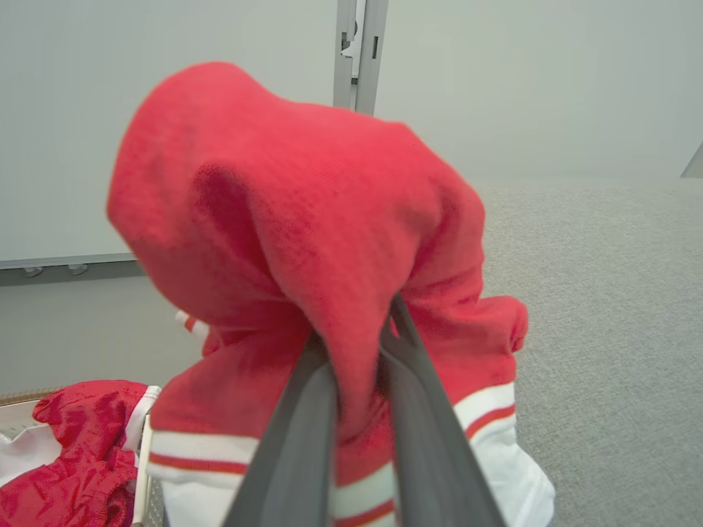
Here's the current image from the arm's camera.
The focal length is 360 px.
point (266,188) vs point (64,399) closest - point (266,188)
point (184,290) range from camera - 8.7 centimetres
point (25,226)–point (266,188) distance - 84.8 centimetres
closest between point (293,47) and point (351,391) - point (351,391)
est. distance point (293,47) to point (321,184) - 63.7 centimetres
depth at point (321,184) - 7.4 centimetres
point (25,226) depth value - 66.4 centimetres
